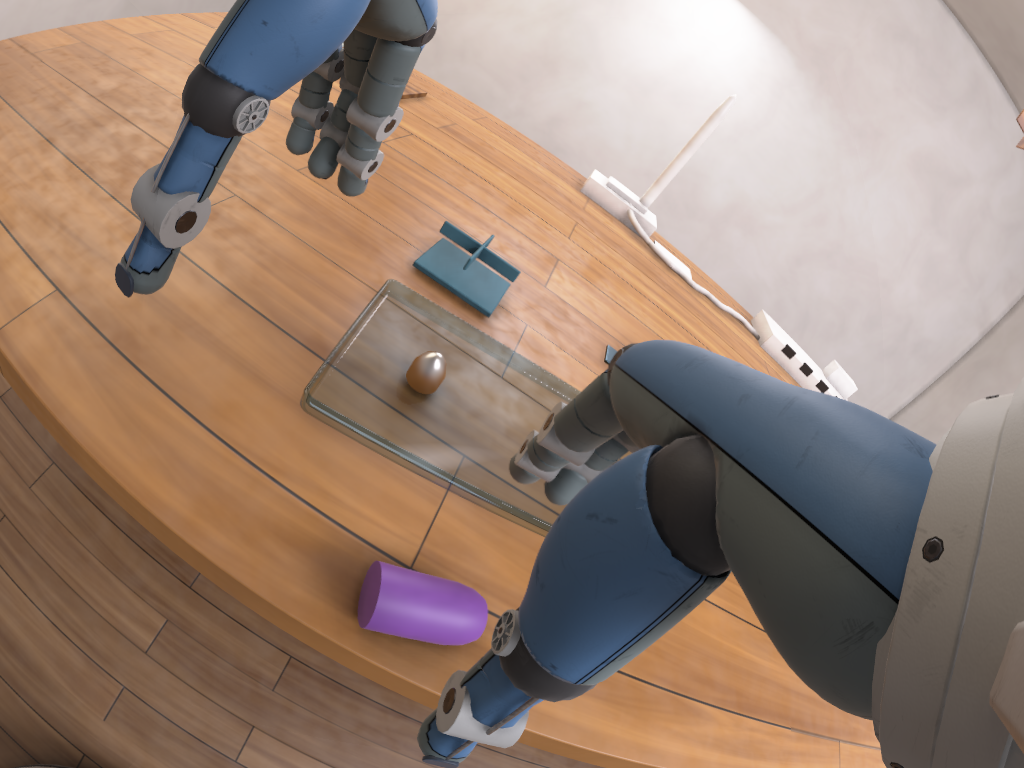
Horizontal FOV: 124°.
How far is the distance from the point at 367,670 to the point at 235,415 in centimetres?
20.2

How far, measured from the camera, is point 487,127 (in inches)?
44.21

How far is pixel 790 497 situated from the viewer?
0.253 feet

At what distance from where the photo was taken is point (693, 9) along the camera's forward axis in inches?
59.17

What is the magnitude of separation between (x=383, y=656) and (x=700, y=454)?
25.0 centimetres

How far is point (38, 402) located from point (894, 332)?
10.140ft

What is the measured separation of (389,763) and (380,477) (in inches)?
33.32

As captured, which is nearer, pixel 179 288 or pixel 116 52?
pixel 179 288

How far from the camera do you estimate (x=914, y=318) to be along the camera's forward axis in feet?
6.408

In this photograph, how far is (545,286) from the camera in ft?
2.256

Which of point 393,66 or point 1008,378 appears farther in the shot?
point 1008,378

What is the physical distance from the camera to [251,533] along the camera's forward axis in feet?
0.856

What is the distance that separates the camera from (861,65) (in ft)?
4.538

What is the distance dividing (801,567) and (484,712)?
13.5 centimetres

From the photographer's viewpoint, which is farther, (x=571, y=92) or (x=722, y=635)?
(x=571, y=92)

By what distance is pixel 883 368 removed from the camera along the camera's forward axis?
217.4 centimetres

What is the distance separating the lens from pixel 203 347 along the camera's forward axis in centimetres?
31.9

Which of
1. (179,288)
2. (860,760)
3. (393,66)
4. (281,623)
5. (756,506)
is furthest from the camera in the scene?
(860,760)

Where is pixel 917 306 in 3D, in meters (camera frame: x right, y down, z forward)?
(2.232, -0.427, 1.912)

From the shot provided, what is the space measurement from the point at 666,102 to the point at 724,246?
0.755 m

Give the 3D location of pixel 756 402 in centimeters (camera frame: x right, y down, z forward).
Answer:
(5.9, 0.4, 10.3)

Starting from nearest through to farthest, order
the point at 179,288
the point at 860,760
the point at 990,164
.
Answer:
1. the point at 179,288
2. the point at 860,760
3. the point at 990,164

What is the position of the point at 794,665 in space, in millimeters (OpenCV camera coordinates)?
(57, 57, 72)
